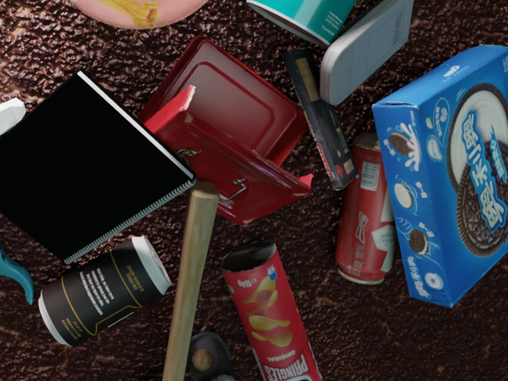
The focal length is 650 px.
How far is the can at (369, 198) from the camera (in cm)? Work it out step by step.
Opposite edges: (374, 132), (353, 282)
Actual size: about 17.5 cm
Size in the image = sqrt((374 - 353)^2 + (282 - 132)^2) = 151 px
Distance = focal length * actual size / size in the image = 650 * 17.5 / 151 = 75.3 cm
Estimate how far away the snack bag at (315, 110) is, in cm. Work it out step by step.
Opposite edges: (293, 49), (347, 184)
Actual size: about 15.4 cm
Size in the image = sqrt((347 - 293)^2 + (184 - 49)^2) = 145 px
Distance = focal length * actual size / size in the image = 650 * 15.4 / 145 = 69.0 cm
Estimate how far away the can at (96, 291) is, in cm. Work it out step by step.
Opposite edges: (45, 324), (159, 258)
Actual size: about 14.2 cm
Size in the image = sqrt((159 - 45)^2 + (324 - 258)^2) = 132 px
Distance = focal length * actual size / size in the image = 650 * 14.2 / 132 = 69.9 cm
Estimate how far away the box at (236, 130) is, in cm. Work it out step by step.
Opposite edges: (161, 82), (307, 196)
Actual size: about 19.3 cm
Size in the image = sqrt((307 - 161)^2 + (196 - 82)^2) = 185 px
Distance = focal length * actual size / size in the image = 650 * 19.3 / 185 = 67.8 cm
